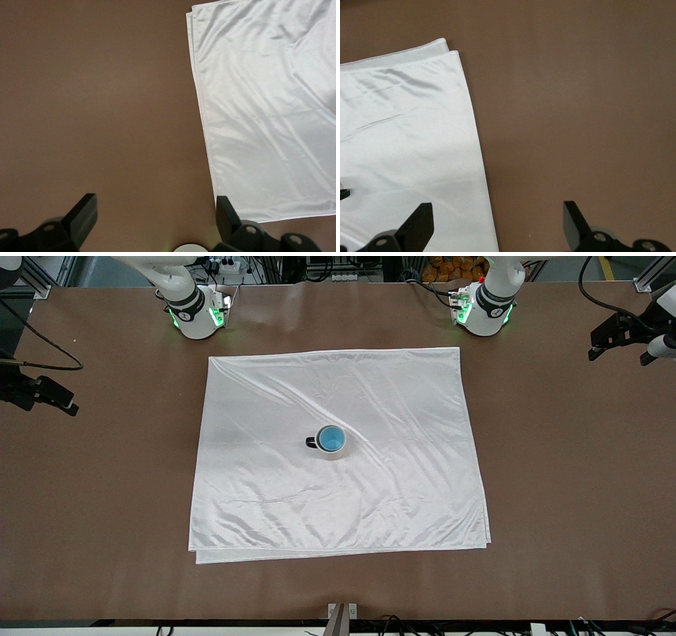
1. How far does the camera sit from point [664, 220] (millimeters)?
593 millimeters
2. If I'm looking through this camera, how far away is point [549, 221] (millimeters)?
607 millimeters
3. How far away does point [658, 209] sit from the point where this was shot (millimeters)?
592 millimeters
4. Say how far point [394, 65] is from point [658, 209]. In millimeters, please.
811 millimeters
